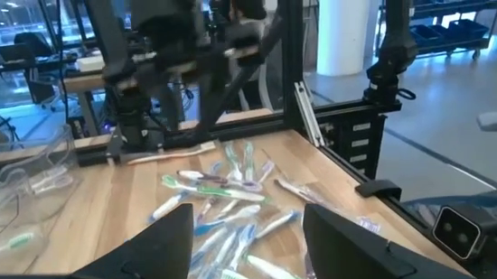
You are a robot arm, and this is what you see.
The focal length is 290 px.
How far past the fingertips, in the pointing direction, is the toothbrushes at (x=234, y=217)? About 24.6cm along the axis.
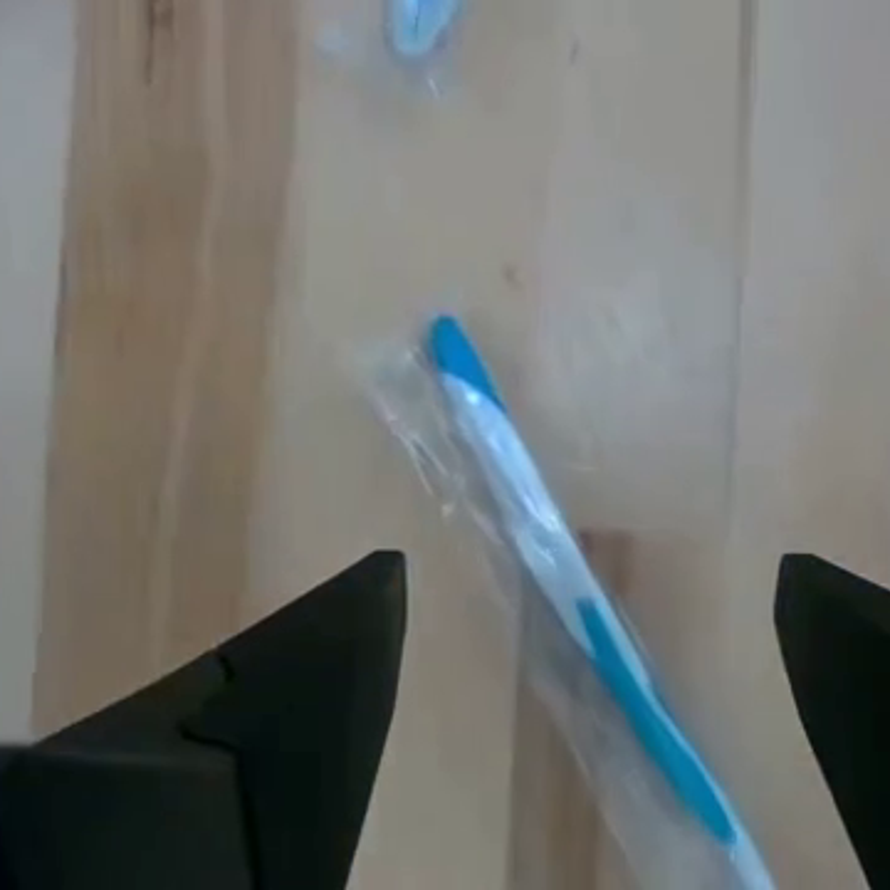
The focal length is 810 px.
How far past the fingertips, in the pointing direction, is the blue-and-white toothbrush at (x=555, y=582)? About 4.6cm along the axis.
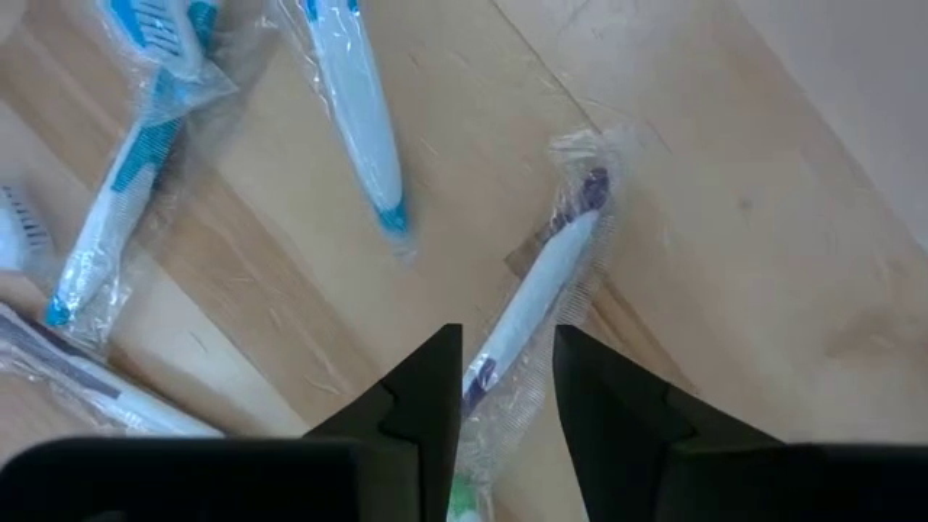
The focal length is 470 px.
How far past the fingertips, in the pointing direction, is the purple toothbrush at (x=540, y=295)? About 3.0cm along the axis.
